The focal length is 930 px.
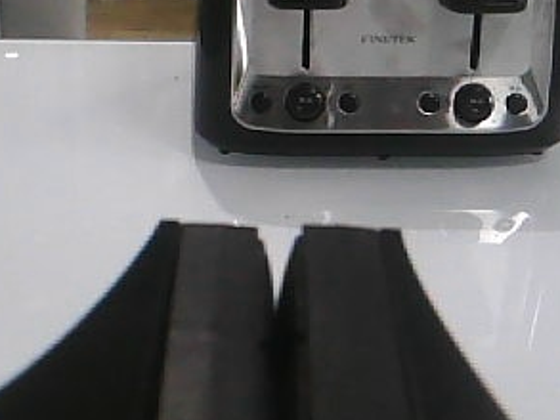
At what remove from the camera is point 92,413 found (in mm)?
78

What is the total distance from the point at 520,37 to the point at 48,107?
385mm

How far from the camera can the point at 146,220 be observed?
0.591m

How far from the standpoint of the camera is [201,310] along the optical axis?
97 mm

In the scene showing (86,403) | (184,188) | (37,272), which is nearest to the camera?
(86,403)

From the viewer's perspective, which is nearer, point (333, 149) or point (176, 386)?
point (176, 386)

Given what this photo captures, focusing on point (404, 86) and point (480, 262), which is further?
point (404, 86)

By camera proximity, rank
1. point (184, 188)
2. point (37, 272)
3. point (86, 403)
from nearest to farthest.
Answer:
point (86, 403) < point (37, 272) < point (184, 188)

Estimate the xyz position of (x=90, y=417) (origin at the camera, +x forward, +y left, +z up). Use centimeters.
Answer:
(7.8, 1.5, -1.6)

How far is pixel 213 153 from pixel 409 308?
0.591 metres

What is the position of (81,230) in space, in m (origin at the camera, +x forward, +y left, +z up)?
(0.577, 0.121, -0.012)

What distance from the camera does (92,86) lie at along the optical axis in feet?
2.680

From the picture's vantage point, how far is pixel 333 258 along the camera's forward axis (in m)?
0.106

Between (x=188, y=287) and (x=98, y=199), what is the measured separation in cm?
52.6

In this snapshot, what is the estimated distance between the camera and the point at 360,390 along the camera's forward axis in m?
0.084

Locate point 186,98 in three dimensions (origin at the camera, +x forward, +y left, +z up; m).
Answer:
(0.793, 0.080, 0.095)

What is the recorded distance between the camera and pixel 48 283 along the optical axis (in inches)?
20.56

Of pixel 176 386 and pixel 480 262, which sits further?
pixel 480 262

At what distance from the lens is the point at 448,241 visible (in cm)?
56.8

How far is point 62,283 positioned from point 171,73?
368mm

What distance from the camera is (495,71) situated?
63.9cm

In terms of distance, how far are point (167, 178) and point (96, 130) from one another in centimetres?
10.9
